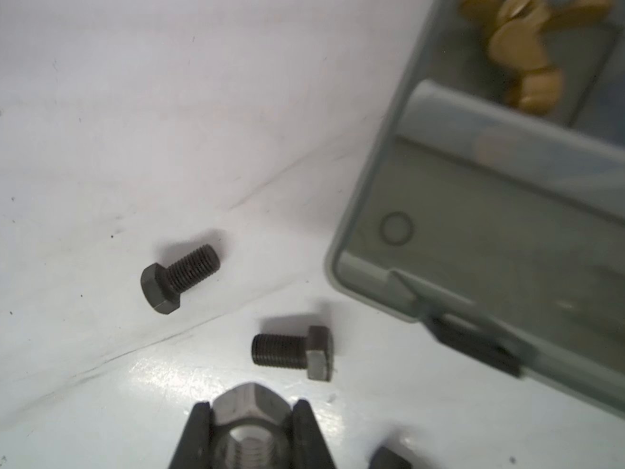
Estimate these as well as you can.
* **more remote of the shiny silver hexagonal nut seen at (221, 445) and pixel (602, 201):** Pixel (602, 201).
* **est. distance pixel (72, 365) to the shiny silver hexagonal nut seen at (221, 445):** 165 mm.
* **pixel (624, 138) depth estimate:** 161 mm.
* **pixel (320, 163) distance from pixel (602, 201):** 116 mm.
